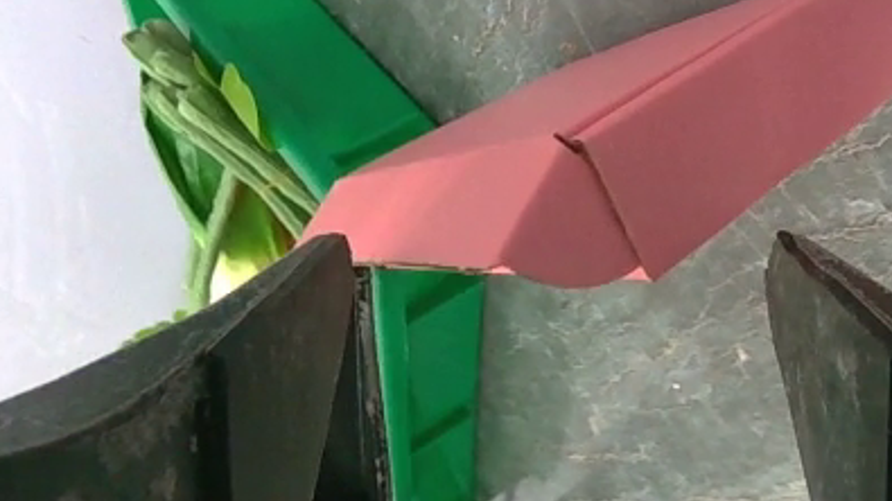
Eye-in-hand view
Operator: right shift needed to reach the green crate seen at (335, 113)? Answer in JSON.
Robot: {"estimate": false}
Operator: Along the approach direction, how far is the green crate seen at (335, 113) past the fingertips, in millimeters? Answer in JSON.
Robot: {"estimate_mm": 152}
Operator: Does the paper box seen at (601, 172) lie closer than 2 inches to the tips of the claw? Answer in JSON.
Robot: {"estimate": true}
